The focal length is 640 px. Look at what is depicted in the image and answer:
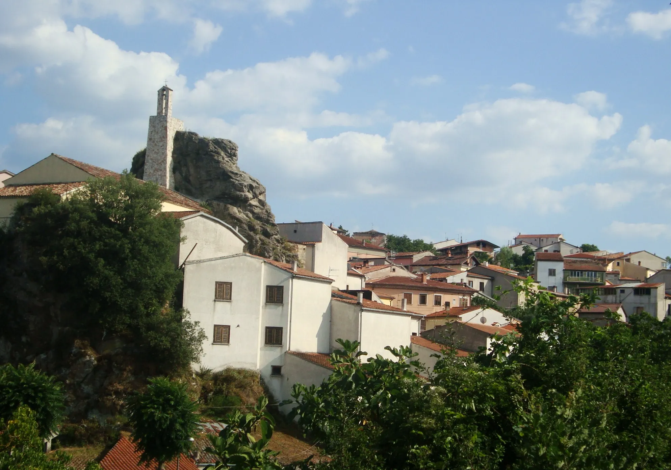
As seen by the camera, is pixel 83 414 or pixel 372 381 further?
pixel 83 414

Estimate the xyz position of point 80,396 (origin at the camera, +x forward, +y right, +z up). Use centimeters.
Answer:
(3016, -1204, -762)

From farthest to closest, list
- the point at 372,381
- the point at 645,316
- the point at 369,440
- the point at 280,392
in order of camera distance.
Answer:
the point at 280,392, the point at 645,316, the point at 372,381, the point at 369,440

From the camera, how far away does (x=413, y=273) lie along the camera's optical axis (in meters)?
67.9

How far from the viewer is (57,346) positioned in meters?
31.8

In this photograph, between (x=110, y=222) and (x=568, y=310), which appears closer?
(x=568, y=310)

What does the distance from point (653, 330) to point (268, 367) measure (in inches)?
739

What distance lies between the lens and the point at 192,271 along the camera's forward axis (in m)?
32.9

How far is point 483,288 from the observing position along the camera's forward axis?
63.7 metres

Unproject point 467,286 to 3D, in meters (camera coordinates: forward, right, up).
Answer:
(57.62, 11.88, -4.66)

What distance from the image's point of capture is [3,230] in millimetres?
34906

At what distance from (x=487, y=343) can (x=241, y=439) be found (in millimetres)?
28303

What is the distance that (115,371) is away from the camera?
30.5 m

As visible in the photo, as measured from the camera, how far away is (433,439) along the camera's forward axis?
33.4 ft

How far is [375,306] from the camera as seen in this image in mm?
35781

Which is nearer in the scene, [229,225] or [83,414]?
[83,414]

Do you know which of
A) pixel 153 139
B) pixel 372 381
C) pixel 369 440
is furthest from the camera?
pixel 153 139

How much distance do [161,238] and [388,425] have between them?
2182 cm

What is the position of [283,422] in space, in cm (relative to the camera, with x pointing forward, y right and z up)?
(3209, -261, -943)

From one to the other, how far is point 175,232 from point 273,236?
14676mm

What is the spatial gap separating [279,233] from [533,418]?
133ft

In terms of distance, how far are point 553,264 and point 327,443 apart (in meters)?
65.9

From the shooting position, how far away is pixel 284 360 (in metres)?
34.2
